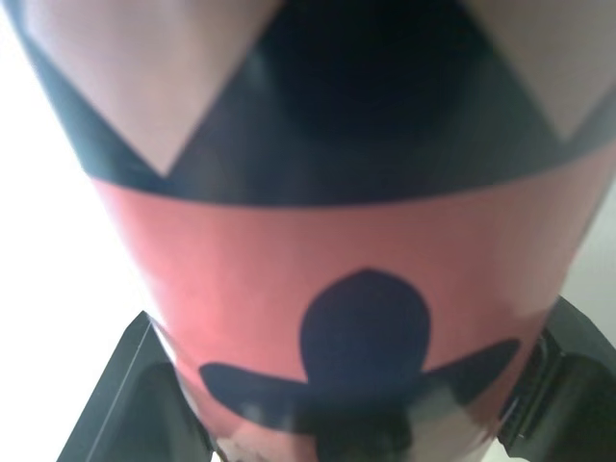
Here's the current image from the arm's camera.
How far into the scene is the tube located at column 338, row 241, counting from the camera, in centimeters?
4 cm

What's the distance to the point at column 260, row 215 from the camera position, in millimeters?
42 mm

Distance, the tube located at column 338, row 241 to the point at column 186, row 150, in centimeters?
2 cm

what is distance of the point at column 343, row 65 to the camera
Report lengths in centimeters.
3 cm

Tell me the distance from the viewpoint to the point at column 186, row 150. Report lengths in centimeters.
4 cm

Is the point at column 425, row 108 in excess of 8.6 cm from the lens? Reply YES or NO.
NO

